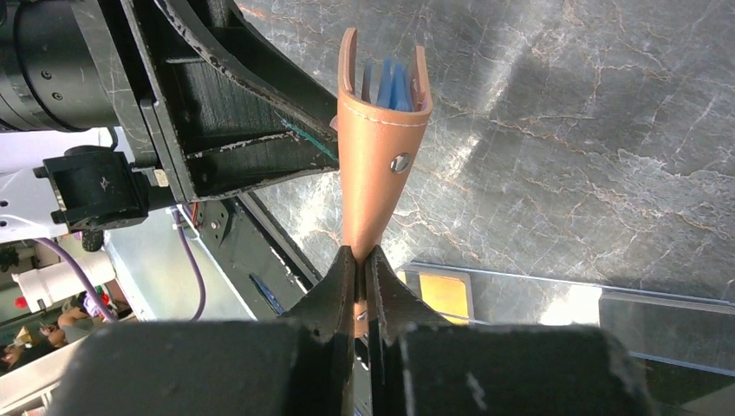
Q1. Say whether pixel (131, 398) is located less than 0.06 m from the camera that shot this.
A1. yes

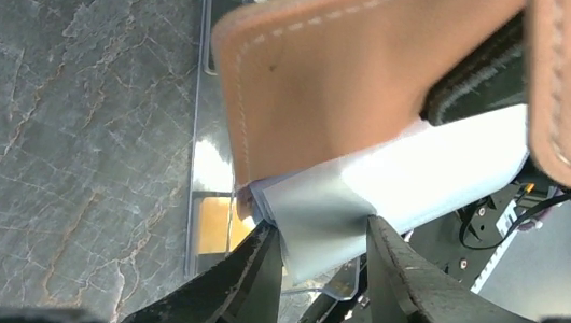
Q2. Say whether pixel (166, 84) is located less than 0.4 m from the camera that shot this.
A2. yes

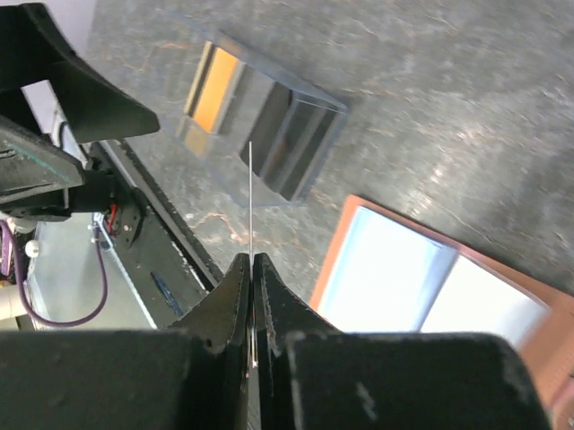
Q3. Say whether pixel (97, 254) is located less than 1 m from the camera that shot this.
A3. yes

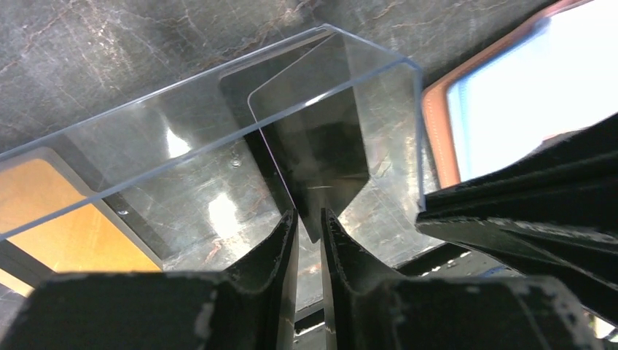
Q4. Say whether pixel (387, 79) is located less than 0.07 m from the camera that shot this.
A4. no

